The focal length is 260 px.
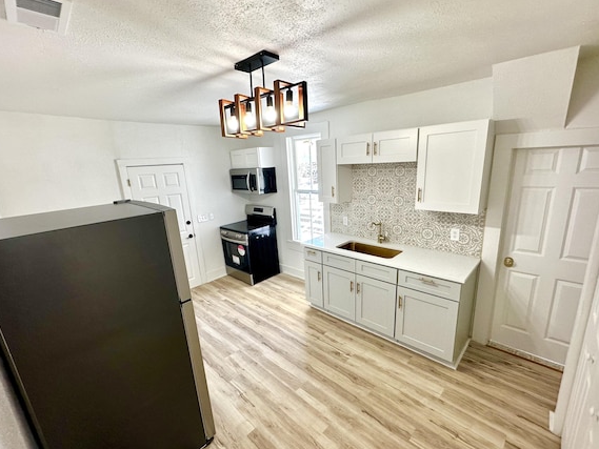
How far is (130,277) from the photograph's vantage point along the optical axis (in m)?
1.32

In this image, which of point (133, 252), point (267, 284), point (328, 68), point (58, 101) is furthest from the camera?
point (267, 284)

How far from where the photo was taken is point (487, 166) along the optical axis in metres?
2.27

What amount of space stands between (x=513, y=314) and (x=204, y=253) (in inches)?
164

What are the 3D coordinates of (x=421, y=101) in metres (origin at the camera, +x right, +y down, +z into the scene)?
(1.24, -1.25, 2.68)

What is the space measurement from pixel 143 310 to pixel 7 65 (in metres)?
1.66

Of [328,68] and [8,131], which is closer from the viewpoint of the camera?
[328,68]

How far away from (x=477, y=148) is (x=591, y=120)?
0.72 metres

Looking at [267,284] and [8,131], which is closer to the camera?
[8,131]

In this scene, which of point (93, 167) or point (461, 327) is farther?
point (93, 167)

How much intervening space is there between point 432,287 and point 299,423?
1.55 metres

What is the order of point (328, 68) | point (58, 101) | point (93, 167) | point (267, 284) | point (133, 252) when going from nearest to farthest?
point (133, 252) < point (328, 68) < point (58, 101) < point (93, 167) < point (267, 284)

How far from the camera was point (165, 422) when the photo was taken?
1538 mm

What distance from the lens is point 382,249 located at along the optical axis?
3041mm

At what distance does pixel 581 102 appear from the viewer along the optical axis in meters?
1.94

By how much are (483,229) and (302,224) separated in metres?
2.47

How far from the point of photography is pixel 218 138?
14.3 feet

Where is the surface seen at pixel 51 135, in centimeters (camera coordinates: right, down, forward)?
(-278, -99, 289)

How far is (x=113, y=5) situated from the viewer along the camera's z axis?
108 cm

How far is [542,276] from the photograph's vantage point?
2.27 meters

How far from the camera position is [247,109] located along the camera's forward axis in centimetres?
177

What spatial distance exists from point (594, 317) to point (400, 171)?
6.27ft

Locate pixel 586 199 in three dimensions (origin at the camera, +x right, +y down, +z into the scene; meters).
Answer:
(2.24, -0.19, 2.03)
